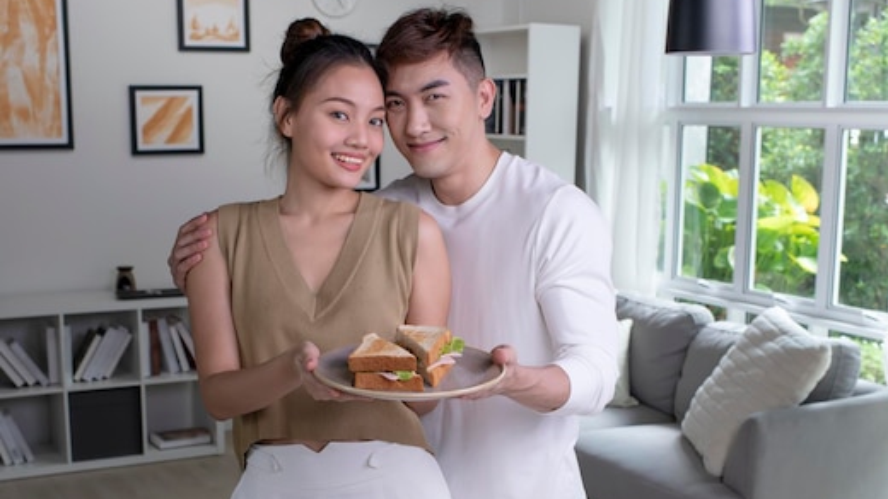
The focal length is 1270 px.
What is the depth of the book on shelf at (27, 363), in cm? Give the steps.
Edges: (8, 339), (47, 385)
Actual span ≈ 25.1 cm
Apparent span = sqrt((47 - 8)^2 + (385 - 339)^2) = 60 px
Distance = focal length * actual span / apparent span = 1270 * 25.1 / 60 = 531.3 cm
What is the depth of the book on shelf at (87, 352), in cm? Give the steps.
Edges: (100, 328), (77, 381)
Actual span ≈ 24.7 cm
Apparent span = sqrt((100 - 77)^2 + (381 - 328)^2) = 58 px
Distance = focal length * actual span / apparent span = 1270 * 24.7 / 58 = 540.8 cm
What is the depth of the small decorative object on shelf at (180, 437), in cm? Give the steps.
Edges: (149, 441), (211, 433)
Actual span ≈ 27.9 cm
Apparent span = sqrt((211 - 149)^2 + (441 - 433)^2) = 63 px
Distance = focal length * actual span / apparent span = 1270 * 27.9 / 63 = 562.4 cm
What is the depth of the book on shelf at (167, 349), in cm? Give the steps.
Edges: (158, 318), (174, 374)
Actual span ≈ 25.4 cm
Apparent span = sqrt((174 - 158)^2 + (374 - 318)^2) = 58 px
Distance = focal length * actual span / apparent span = 1270 * 25.4 / 58 = 556.2 cm
